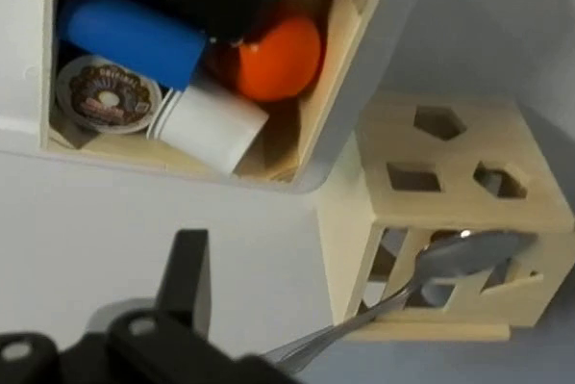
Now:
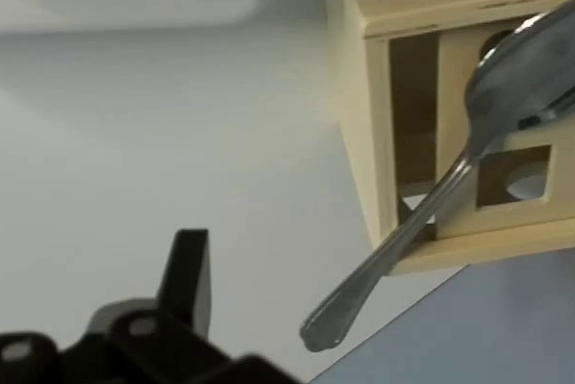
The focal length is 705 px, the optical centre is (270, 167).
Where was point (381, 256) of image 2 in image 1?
[340, 329]
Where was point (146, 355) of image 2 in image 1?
on the gripper
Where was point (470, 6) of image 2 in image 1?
[434, 221]
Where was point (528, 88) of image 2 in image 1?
[453, 263]
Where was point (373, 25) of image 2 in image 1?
[379, 220]
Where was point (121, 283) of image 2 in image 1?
[125, 281]
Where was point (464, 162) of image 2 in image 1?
[405, 290]
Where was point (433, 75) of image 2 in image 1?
[399, 235]
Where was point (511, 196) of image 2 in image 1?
[425, 301]
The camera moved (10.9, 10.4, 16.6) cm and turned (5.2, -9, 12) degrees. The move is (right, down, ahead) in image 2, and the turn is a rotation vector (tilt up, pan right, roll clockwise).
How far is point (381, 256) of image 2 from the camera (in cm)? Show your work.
Match in image 1: (340, 329)
Lens distortion: small
Corrected for the turn = (340, 329) rotated by (-5.2, 9, -12) degrees = (499, 373)
Disparity in x = 499 − 381 = 118 px
Pixels from centre = 499 − 270 = 229 px
Depth = (focal length × move right − pixels from centre × move ahead) ÷ disparity = (705 × 10.9 − 229 × 16.6) ÷ 118 = (7684.5 − 3801.4) ÷ 118 = 3883.1 ÷ 118 = 32.9 cm
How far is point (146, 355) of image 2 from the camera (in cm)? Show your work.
Match in image 1: it moves with the camera, so can't triangulate
Depth by eye ≈ 10.7 cm
